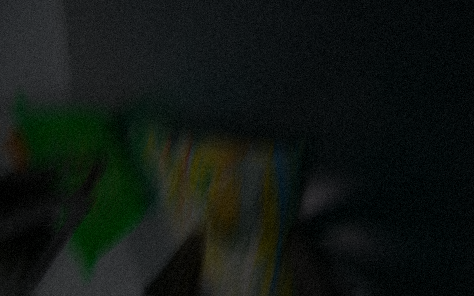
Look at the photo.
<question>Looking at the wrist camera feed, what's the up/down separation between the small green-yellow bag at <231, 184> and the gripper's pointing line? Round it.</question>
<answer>up 4 centimetres</answer>
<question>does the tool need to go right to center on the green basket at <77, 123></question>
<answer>no</answer>
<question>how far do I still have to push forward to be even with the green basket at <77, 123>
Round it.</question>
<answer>17 centimetres</answer>
